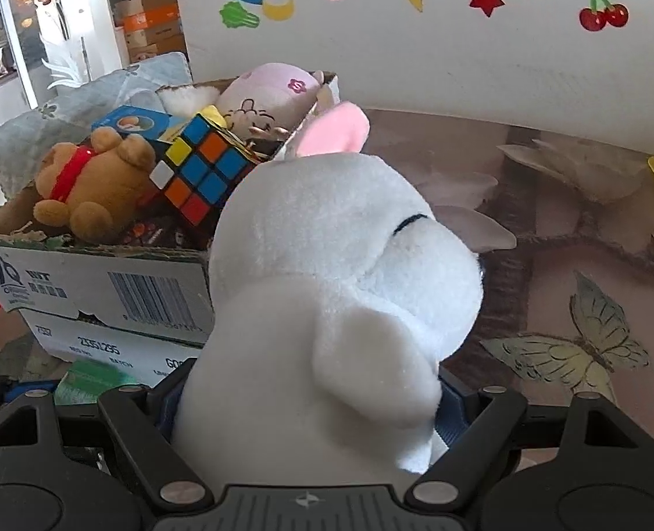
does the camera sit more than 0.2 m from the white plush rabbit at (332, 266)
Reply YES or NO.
NO

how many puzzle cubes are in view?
There is one puzzle cube.

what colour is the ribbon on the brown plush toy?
The ribbon is red.

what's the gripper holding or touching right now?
a white plush toy

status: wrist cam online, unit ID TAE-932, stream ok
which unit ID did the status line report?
The unit ID is TAE-932.

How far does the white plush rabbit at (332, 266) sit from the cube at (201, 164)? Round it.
0.16 m

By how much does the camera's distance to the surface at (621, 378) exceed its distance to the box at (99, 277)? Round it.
0.04 m

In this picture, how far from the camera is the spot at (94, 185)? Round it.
0.26 m

